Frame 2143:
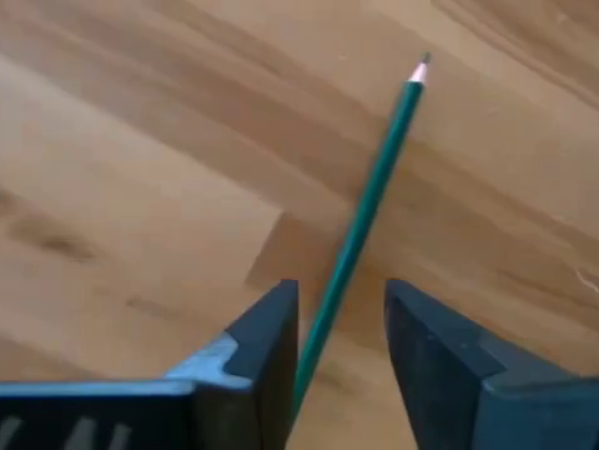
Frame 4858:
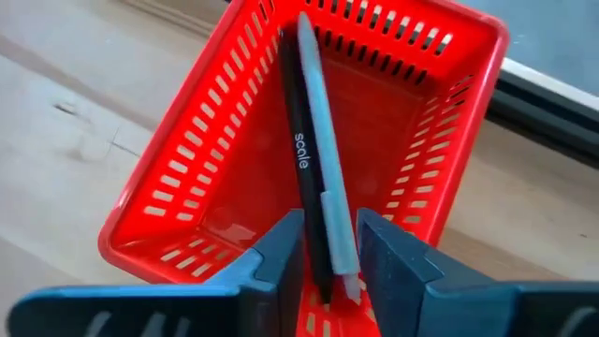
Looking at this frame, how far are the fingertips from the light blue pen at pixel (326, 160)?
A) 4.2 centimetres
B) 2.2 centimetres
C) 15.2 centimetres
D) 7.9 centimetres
A
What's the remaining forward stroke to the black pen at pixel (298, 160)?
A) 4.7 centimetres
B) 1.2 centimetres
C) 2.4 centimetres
A
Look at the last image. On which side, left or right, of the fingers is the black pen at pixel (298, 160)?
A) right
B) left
B
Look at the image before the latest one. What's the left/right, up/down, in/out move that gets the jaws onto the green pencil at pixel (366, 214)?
right by 1.2 centimetres, up by 0.3 centimetres, forward by 5.8 centimetres
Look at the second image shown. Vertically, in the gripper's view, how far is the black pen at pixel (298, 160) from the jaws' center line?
up by 0.6 centimetres
